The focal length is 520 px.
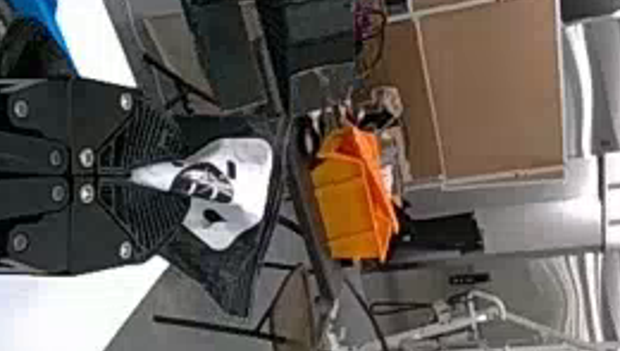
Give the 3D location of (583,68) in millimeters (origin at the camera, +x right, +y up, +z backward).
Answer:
(2160, 850, -3916)

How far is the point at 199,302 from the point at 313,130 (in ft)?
3.797

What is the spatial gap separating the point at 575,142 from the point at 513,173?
87.5 cm

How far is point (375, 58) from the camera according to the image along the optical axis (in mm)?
3429

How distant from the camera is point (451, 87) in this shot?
350.3 centimetres

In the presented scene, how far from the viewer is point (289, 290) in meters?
1.968

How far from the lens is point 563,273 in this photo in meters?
4.839

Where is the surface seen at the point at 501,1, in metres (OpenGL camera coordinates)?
(1.238, 1.123, -3.231)

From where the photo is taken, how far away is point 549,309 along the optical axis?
494.7 cm

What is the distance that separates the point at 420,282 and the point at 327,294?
3744 mm

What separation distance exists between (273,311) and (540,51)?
2597 mm

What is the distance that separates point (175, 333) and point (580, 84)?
3.558 metres

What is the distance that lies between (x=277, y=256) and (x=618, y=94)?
304.2cm

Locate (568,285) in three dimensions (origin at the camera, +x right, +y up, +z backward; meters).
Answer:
(2.528, -1.074, -4.862)

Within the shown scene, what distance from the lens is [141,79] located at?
2044 millimetres

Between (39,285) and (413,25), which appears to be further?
(413,25)

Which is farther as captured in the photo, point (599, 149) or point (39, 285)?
point (599, 149)

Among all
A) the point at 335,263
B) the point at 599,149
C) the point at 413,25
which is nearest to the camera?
the point at 335,263

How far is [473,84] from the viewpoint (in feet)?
11.416

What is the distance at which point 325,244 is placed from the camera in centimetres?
147.1

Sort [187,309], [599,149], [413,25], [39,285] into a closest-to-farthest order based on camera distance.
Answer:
1. [39,285]
2. [187,309]
3. [413,25]
4. [599,149]

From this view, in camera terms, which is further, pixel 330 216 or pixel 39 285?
pixel 330 216

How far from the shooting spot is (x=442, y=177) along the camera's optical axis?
380.8 centimetres
